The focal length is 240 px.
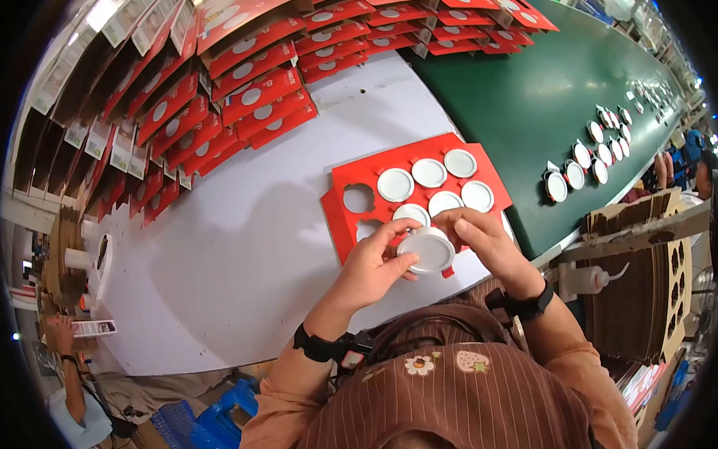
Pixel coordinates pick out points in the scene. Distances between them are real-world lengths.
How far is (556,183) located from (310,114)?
628mm

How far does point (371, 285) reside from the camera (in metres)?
0.276

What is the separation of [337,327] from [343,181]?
310 mm

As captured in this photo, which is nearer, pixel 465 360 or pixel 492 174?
pixel 465 360

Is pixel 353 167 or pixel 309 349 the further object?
pixel 353 167

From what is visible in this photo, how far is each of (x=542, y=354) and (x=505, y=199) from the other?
335 mm

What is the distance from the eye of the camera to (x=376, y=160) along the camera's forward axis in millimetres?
508

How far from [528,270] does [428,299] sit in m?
0.238

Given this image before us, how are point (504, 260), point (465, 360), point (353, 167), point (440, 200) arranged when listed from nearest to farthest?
point (465, 360)
point (504, 260)
point (440, 200)
point (353, 167)

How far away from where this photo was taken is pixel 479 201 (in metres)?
0.448

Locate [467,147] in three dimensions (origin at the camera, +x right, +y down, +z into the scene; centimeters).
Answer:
(24.9, -18.0, 49.3)

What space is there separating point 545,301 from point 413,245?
0.210m

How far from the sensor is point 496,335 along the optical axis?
32.8 cm

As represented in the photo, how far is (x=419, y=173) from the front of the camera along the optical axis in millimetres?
476

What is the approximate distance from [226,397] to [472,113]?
1.658m

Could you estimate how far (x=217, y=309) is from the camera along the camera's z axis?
514 mm

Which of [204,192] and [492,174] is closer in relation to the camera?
[492,174]

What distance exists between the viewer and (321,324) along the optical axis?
0.900ft

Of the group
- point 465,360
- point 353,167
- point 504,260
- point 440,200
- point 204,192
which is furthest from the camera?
point 204,192

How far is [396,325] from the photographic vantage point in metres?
0.378

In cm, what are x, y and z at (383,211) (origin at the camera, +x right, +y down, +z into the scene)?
(4.8, -2.6, 46.7)

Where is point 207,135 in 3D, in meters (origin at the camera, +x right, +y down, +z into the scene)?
(-0.324, -0.191, 0.409)

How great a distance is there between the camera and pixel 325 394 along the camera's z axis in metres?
0.283
